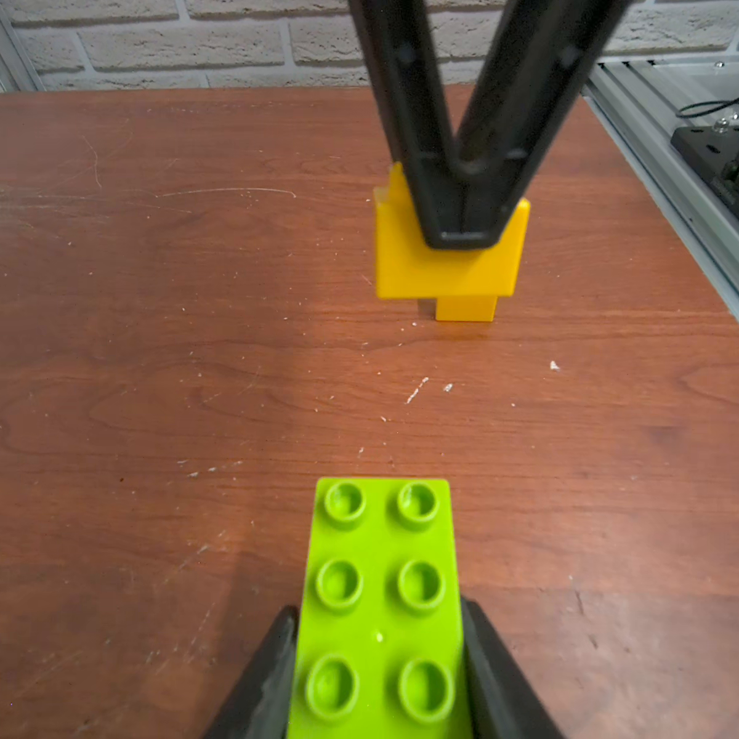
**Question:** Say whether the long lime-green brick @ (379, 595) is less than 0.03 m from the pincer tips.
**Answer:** yes

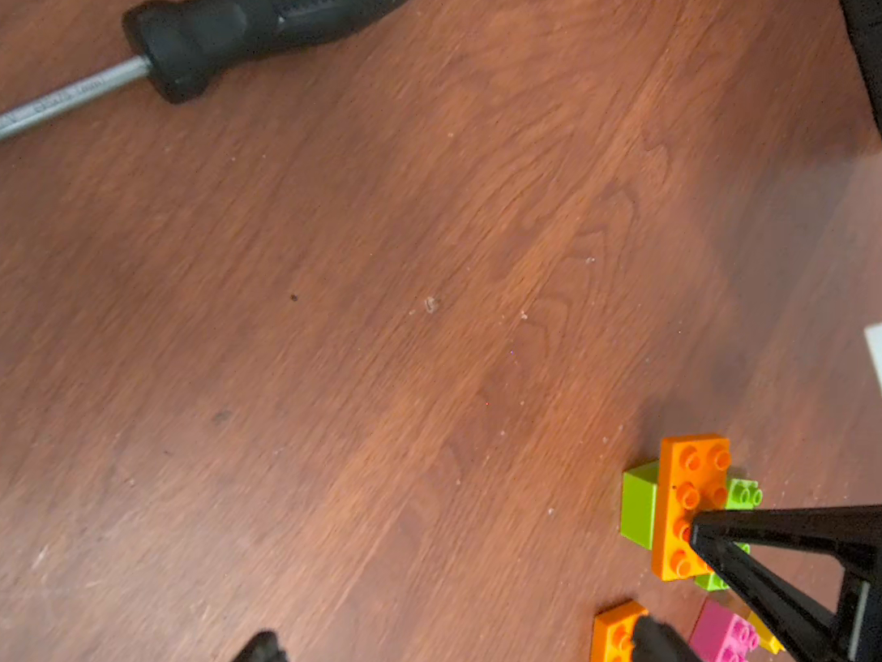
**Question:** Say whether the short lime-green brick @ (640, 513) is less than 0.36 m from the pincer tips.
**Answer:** yes

